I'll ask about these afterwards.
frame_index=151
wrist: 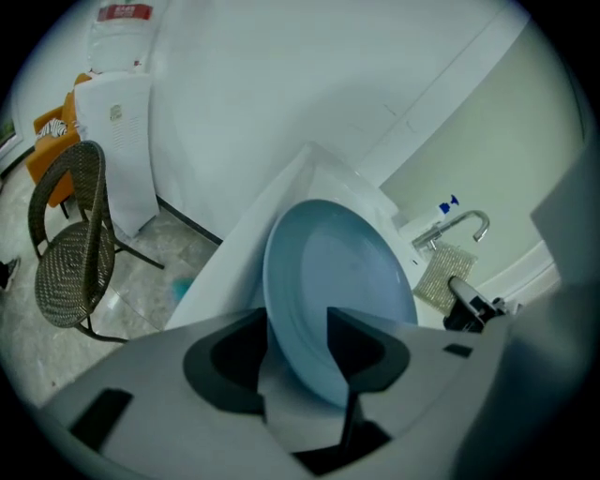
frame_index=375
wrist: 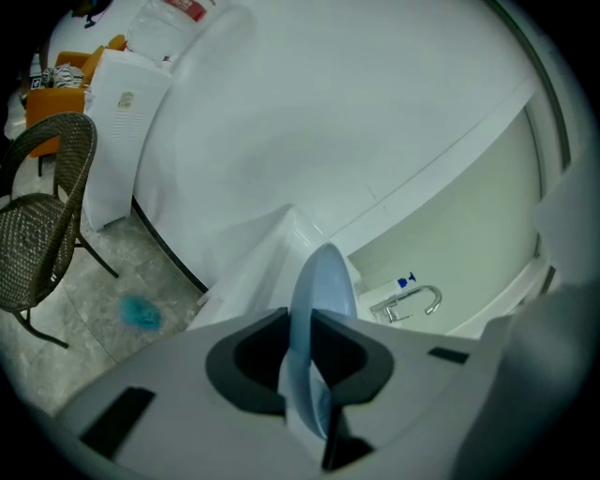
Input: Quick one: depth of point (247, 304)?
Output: Approx. 14.3 centimetres.
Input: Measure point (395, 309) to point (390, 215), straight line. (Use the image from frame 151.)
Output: Approx. 36.7 centimetres.
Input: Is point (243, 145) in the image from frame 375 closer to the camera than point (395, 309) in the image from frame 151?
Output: No.
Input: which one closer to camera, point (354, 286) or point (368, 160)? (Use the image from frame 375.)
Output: Point (368, 160).
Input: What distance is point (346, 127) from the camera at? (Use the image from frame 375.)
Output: Approx. 31.6 centimetres.
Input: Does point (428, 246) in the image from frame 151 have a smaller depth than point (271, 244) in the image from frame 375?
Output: No.
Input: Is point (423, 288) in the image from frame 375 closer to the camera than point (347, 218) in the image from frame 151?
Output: No.
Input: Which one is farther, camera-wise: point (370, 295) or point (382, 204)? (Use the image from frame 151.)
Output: Point (382, 204).
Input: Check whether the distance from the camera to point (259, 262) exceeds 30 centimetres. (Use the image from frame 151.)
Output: No.
